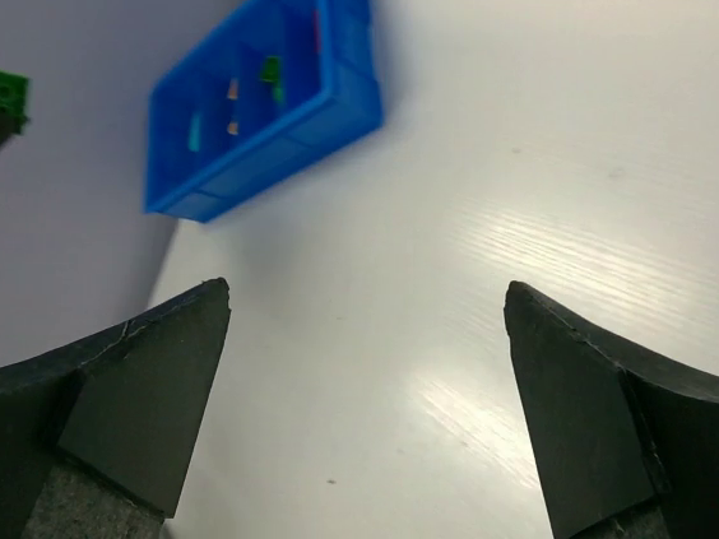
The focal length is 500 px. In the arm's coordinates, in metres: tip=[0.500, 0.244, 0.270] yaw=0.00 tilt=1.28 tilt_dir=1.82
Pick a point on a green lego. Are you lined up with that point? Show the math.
Green lego: pixel (3, 92)
Spot straight below the gripper: (616, 347)
Error right in the image: about -0.352 m
Error up in the image: about 0.199 m
Image right, in the arm's axes = (cos(yaw), sin(yaw)) = (cos(0.00), sin(0.00)) = (1.000, 0.000)
Image up, in the arm's axes = (-sin(yaw), cos(yaw)) = (0.000, 1.000)
Move = error right * image right + error up * image up = -0.352 * (1.000, 0.000) + 0.199 * (0.000, 1.000) = (-0.352, 0.199) m
Target = tip + move = (0.500, 0.244) + (-0.352, 0.199) = (0.148, 0.443) m
Distance to move = sqrt((-0.352)^2 + 0.199^2) = 0.404 m
Lined up (within 0.02 m)? 0.404 >= 0.02, so no
